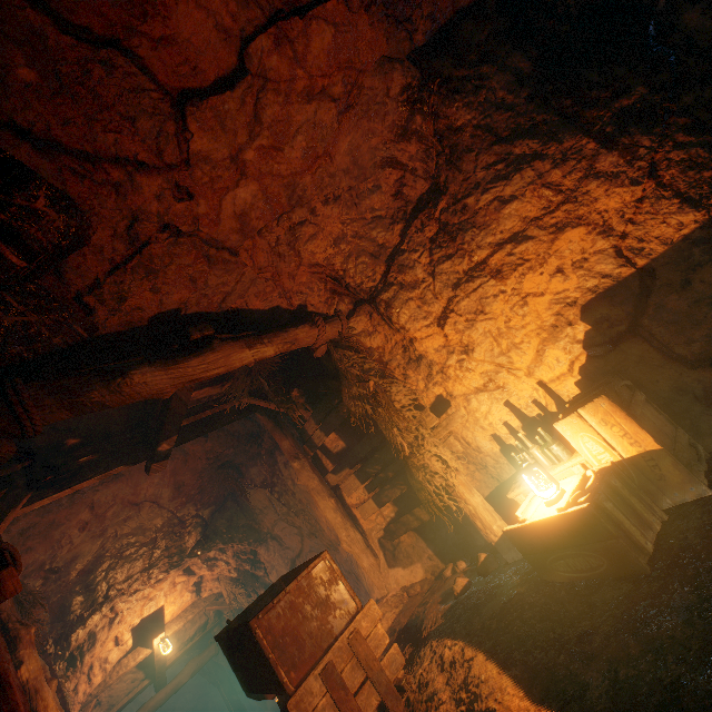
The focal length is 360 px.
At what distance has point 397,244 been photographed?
15.3ft

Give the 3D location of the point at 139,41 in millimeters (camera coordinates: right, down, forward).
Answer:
(-1233, -1791, 2029)

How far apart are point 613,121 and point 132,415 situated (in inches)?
250

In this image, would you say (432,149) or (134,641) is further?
(134,641)

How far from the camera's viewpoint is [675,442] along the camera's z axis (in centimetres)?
320

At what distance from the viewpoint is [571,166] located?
3.39 m

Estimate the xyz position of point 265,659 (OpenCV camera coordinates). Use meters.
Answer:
(-0.83, 2.78, 3.26)

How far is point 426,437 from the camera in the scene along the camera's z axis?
15.5ft

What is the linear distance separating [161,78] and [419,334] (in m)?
3.54

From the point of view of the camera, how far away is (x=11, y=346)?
8.99ft

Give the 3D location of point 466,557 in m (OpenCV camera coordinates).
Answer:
(1.66, 3.02, 5.32)

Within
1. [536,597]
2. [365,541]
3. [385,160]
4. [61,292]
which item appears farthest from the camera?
[365,541]

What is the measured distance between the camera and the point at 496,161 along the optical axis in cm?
368

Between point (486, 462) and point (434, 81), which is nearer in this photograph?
point (434, 81)

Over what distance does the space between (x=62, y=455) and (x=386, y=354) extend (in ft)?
14.5

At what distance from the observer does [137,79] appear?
2.16 meters

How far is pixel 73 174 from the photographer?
2375 mm

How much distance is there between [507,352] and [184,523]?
25.9 feet

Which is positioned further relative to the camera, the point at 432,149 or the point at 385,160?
the point at 385,160

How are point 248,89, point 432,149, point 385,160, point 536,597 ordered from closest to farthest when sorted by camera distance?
1. point 248,89
2. point 536,597
3. point 432,149
4. point 385,160

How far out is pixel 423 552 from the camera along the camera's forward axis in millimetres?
5836

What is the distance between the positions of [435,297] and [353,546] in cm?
451

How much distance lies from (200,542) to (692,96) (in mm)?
11078
